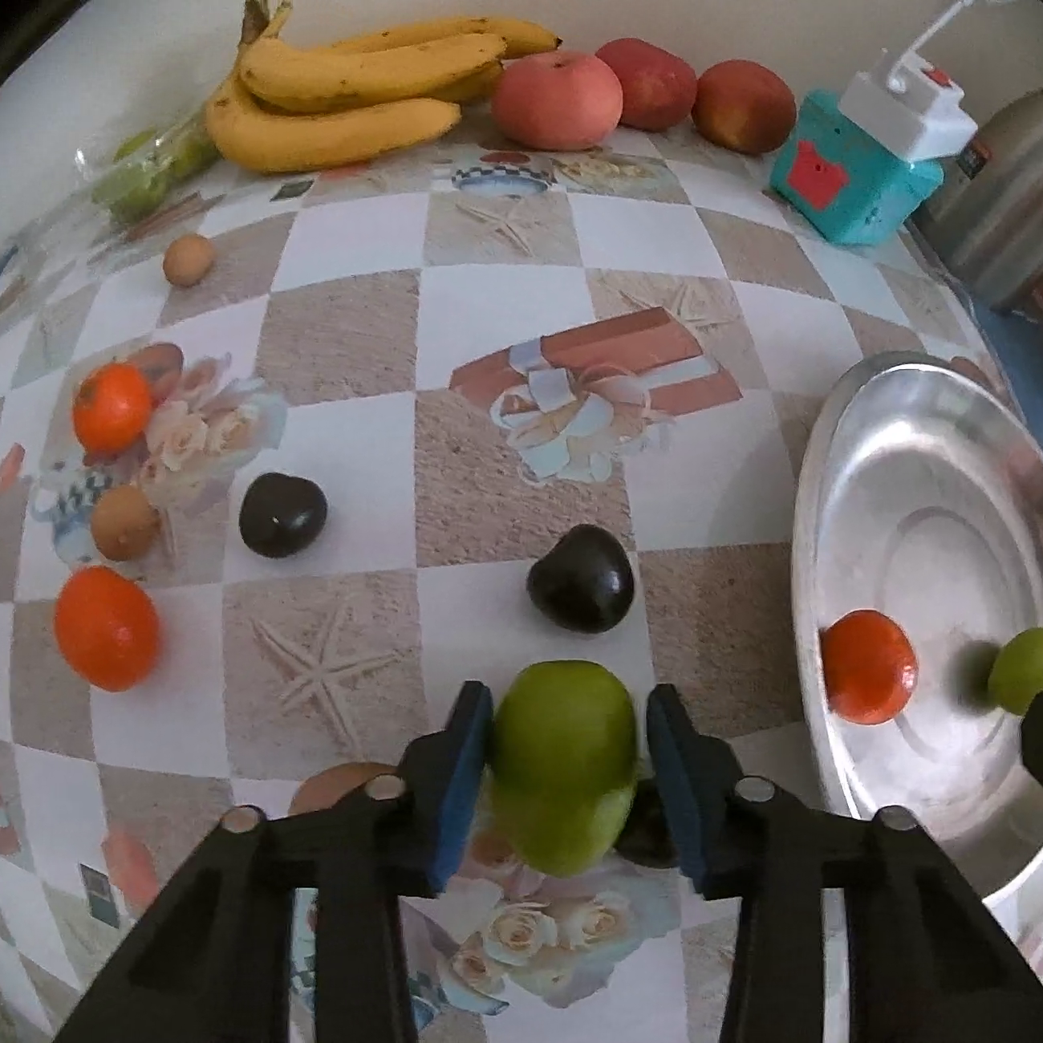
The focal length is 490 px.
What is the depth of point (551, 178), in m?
0.196
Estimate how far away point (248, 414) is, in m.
0.146
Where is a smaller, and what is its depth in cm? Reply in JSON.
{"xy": [283, 514], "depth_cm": 12.2}
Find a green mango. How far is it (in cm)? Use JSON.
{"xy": [566, 751], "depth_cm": 10.3}
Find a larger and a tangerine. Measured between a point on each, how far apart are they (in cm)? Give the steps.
Larger: at (580, 578), depth: about 12.6 cm
Tangerine: at (869, 667), depth: about 12.5 cm
Offset across the image: about 9.1 cm
Depth offset = 12.6 - 12.5 = 0.1 cm
Total distance = sqrt(offset across the image^2 + depth offset^2) = sqrt(9.1^2 + 0.1^2) = 9.1 cm
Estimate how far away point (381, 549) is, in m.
0.141
